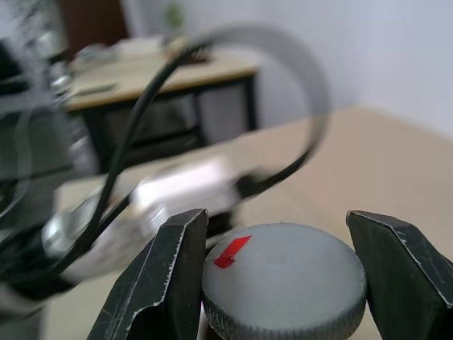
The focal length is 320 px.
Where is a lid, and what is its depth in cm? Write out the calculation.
Location: (281, 292)
Edges: (202, 291), (366, 291)
Span in pixels = 366 - 202 = 164 px
Actual span ≈ 4.3 cm
Depth = focal length × actual span / span in pixels = 320 × 4.3 / 164 = 8.4 cm
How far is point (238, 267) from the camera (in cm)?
9.4
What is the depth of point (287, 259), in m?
0.10
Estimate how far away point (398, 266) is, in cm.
7.1
